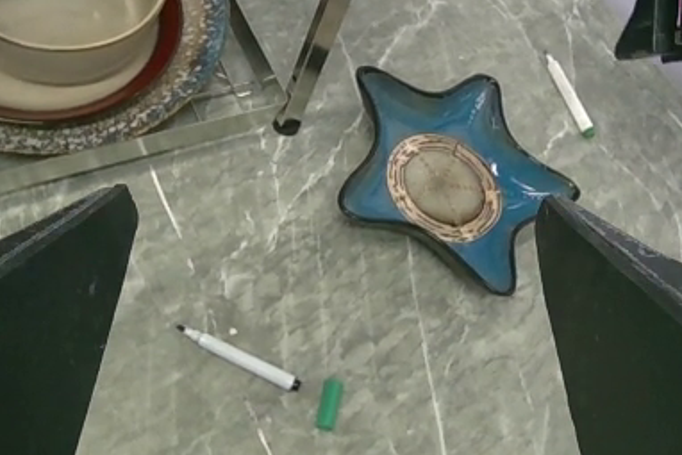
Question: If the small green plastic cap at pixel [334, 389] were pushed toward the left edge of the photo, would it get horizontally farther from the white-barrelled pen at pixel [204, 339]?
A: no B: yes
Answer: A

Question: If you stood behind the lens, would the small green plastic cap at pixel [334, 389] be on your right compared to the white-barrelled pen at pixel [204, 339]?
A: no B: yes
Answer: B

